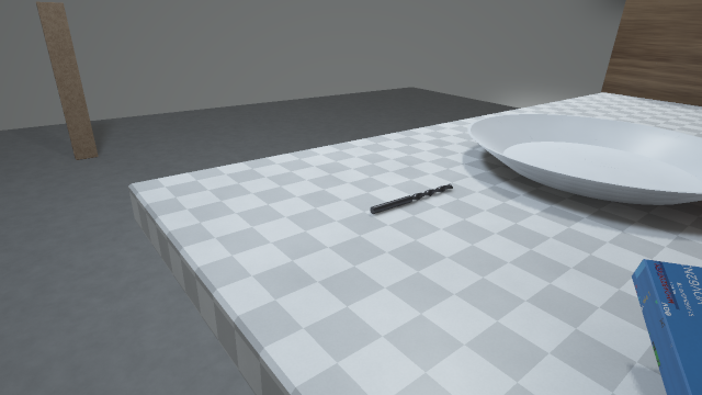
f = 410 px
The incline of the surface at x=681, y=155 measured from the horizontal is 33°.
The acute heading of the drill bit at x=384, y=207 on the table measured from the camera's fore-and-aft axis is 52°.
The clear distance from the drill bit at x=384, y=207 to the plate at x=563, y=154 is 4.2 centimetres.
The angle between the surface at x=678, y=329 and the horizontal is 20°.
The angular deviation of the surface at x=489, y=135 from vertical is 56°.
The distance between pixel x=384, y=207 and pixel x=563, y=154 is 21.2 centimetres.
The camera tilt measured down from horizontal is 24°.
